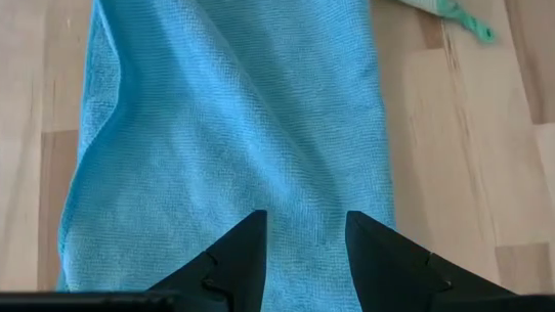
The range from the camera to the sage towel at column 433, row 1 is 8 in.
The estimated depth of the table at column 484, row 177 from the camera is 8 in.
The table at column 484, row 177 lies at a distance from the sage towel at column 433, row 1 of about 4 in.
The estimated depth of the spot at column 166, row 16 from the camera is 8 in.
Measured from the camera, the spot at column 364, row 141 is 8 in away.
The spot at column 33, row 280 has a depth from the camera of 8 in.
